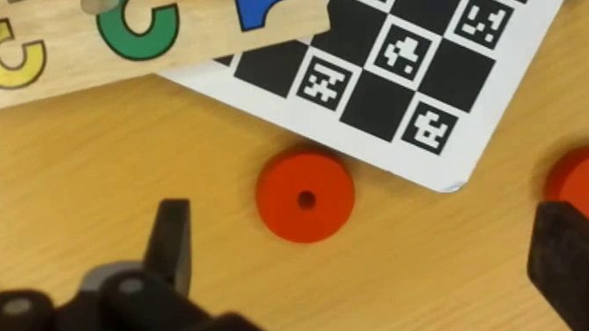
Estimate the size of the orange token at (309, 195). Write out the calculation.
Actual size: about 3.7 cm
Opposite edges: (256, 195), (354, 195)
Size in the image = 354 - 256 = 98 px
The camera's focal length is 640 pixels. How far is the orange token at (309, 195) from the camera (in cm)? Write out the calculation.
Depth = focal length * actual size / size in the image = 640 * 3.7 / 98 = 24.2 cm
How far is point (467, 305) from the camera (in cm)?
26.1
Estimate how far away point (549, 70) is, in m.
0.237
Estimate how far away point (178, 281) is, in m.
0.127
